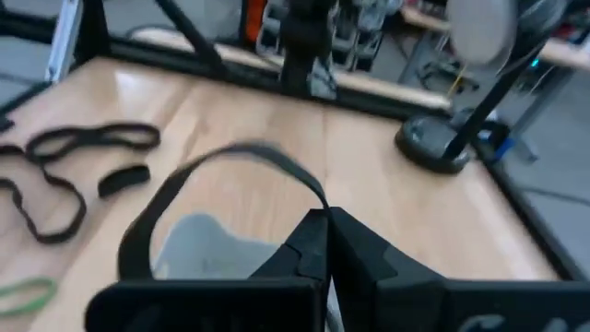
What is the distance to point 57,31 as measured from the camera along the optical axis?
45.2cm

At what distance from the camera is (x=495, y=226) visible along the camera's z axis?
42.6 cm

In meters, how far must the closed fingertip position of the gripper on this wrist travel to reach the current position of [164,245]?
0.15

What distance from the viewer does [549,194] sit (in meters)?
2.13

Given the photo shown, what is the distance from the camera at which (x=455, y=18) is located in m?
0.34

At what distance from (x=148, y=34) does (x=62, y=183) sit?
1.367ft

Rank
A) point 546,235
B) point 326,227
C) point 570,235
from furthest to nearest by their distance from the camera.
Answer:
point 570,235 > point 546,235 > point 326,227

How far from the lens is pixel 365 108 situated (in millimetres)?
580

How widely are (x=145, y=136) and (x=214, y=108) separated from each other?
12.5cm

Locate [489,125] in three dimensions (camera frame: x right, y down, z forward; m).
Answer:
(0.392, -0.084, 0.602)

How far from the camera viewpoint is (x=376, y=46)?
2035mm

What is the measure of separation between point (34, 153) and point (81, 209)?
10.4cm

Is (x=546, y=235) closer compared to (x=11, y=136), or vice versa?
(x=11, y=136)

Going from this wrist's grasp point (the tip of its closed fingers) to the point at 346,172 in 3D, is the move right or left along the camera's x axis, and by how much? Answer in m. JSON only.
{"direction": "right", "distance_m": 0.062}

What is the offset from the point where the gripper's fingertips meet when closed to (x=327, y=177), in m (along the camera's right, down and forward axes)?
(0.033, -0.004, 0.314)

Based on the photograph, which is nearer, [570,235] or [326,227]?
[326,227]

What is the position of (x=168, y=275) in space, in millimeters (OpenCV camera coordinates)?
(-95, 79, 219)

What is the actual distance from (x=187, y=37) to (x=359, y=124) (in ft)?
1.11

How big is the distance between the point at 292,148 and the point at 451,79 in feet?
10.97

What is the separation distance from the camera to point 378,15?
1.89 m

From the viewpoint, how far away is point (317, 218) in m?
0.09

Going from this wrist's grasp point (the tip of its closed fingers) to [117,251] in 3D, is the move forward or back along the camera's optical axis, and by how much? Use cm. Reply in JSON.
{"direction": "forward", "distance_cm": 16.9}

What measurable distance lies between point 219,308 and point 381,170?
452 millimetres

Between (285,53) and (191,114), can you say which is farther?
(285,53)

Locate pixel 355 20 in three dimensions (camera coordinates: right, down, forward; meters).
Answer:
(0.382, -0.953, 1.933)

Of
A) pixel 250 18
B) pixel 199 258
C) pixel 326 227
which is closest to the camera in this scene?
pixel 326 227

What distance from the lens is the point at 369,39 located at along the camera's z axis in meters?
2.00
